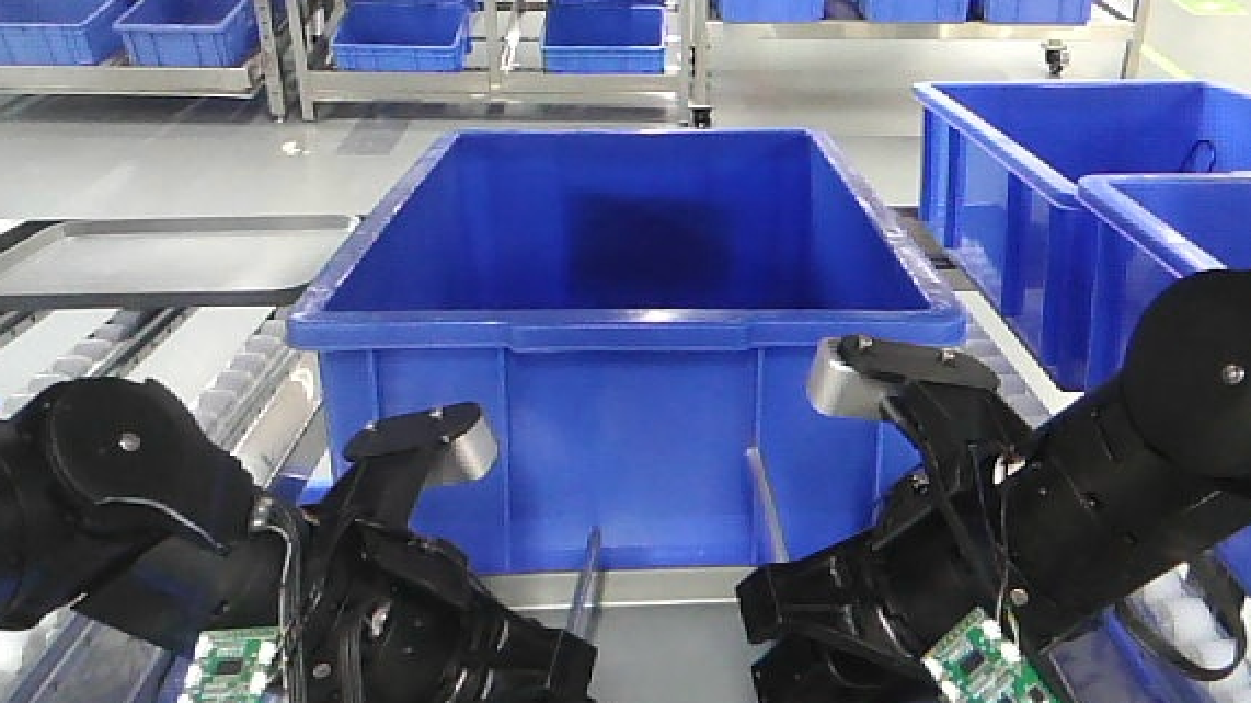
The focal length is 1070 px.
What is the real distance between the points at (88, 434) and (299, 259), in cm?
88.2
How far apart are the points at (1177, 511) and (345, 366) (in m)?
0.412
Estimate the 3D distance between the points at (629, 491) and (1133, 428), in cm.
33.4
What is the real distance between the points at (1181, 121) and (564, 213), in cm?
74.7
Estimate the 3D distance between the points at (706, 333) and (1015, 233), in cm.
48.6
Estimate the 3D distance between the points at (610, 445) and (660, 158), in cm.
44.9
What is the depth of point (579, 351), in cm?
57.3
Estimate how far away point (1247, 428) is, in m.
0.283
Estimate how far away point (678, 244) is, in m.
1.017
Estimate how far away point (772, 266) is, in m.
1.028
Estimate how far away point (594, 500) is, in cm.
60.0
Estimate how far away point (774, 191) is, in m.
1.011
